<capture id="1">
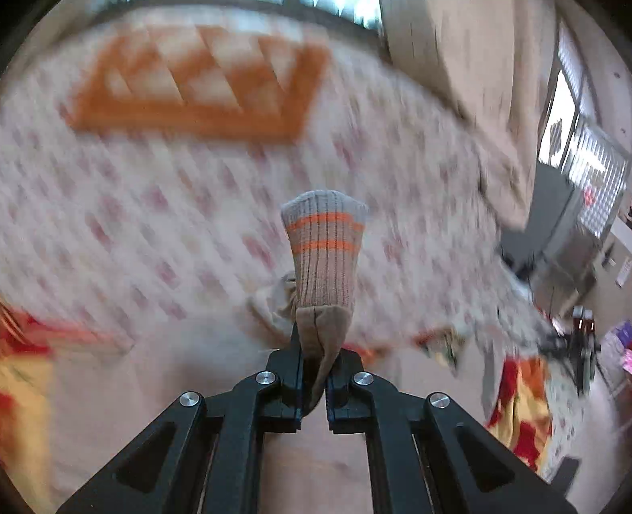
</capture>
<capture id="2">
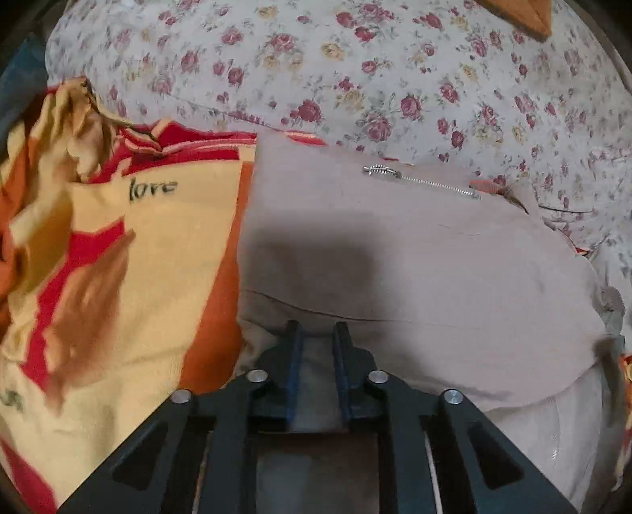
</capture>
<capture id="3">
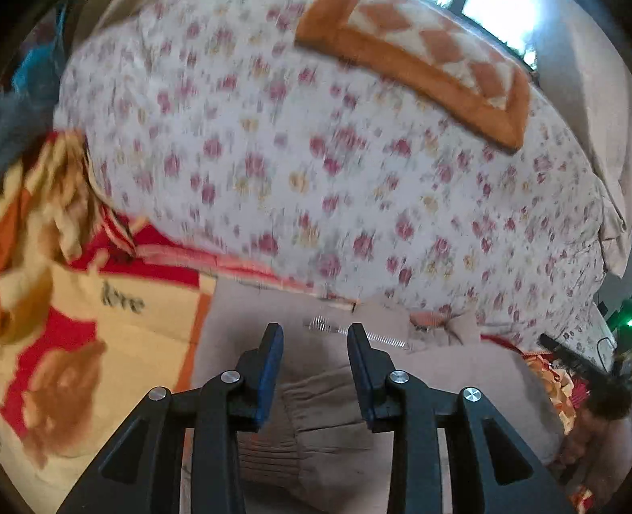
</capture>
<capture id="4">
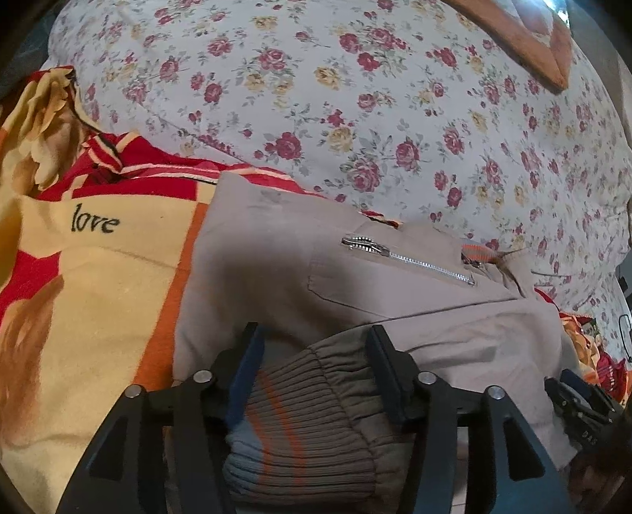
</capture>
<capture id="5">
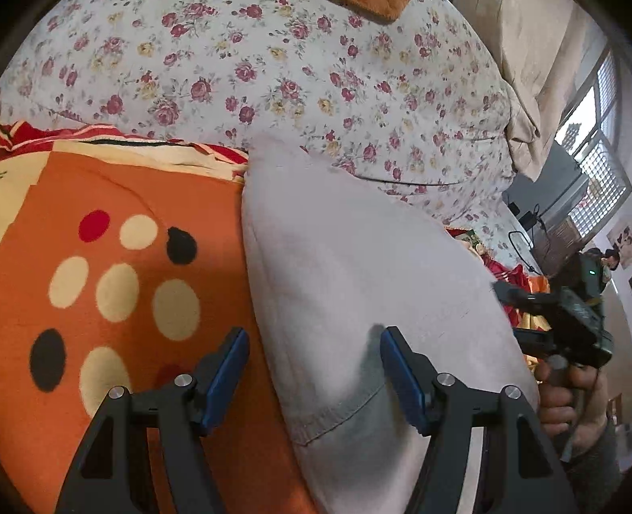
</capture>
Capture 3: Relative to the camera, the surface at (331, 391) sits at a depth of sixteen centimetres.
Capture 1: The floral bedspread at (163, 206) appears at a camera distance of twenty-nine centimetres.
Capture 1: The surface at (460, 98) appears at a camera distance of forty-nine centimetres.
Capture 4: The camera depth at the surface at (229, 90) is eighteen centimetres.
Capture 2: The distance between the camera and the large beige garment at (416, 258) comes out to fifteen centimetres.
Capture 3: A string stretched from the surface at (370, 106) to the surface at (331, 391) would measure thirty-three centimetres.
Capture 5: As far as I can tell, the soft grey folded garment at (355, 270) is fifteen centimetres from the camera.
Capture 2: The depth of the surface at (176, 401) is six centimetres.
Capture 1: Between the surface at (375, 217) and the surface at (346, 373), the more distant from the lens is the surface at (375, 217).
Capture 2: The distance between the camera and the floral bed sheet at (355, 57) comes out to twenty centimetres.
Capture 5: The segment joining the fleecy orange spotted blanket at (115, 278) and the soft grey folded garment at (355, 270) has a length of fifteen centimetres.
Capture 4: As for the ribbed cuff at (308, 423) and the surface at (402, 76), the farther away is the surface at (402, 76).
